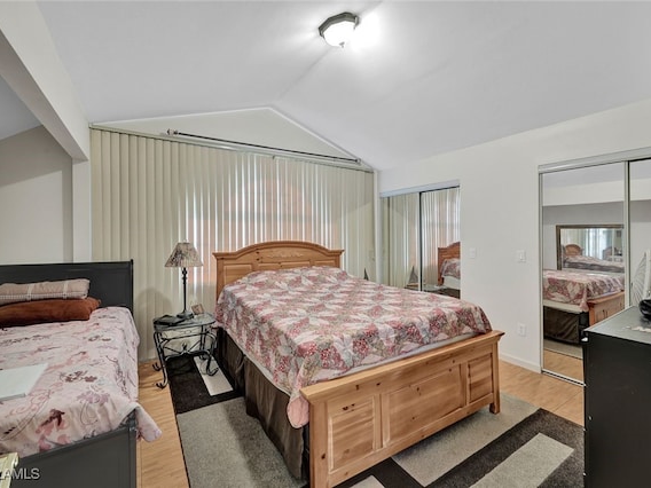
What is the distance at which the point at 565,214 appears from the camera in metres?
2.89

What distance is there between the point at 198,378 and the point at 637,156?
4014 mm

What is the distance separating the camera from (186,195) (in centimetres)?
350

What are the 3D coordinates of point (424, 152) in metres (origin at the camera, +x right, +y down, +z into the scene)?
(1.22, -1.12, 3.97)

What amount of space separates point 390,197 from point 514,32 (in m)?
2.76

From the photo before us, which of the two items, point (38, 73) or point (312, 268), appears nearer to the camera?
point (38, 73)

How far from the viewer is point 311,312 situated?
240cm

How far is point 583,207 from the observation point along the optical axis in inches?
109

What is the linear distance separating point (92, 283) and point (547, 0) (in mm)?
3866

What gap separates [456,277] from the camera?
388 cm

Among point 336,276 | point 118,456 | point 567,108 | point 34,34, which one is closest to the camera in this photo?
point 118,456

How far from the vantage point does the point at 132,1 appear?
161cm

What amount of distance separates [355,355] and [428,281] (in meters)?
2.80

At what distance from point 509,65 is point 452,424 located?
2595mm

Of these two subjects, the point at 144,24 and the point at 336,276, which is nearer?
the point at 144,24

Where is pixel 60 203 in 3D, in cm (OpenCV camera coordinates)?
(-243, -37, 298)

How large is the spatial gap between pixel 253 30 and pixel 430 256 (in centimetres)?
323

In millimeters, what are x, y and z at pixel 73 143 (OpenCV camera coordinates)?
(-1931, -771, 2502)

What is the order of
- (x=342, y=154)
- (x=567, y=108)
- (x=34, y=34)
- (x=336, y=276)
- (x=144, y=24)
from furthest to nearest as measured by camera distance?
(x=342, y=154) > (x=336, y=276) > (x=567, y=108) > (x=144, y=24) > (x=34, y=34)

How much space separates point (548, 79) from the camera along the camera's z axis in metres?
2.42

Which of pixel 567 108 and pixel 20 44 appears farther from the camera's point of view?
pixel 567 108

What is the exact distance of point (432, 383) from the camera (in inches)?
79.3

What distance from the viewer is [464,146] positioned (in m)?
3.56
